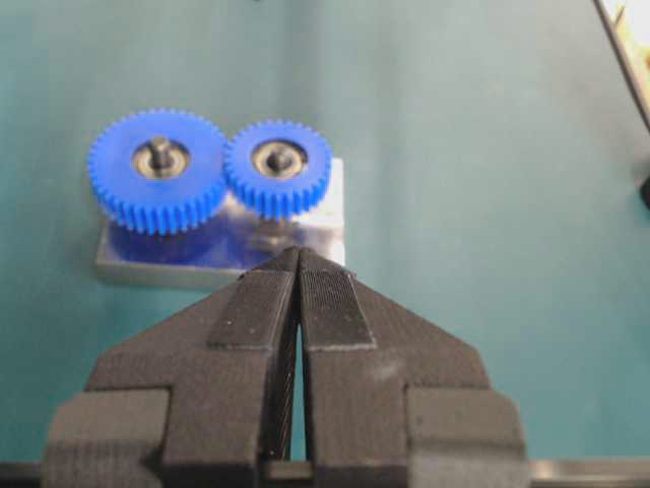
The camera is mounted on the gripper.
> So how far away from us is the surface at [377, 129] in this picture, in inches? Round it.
It's 18in away.
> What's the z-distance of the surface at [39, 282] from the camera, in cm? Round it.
Somewhere near 36cm.
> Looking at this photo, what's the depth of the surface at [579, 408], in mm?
Somewhere near 350mm.
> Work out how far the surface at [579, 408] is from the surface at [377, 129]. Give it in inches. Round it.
Around 9in.
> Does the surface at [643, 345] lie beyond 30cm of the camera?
yes
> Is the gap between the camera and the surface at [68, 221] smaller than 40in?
yes
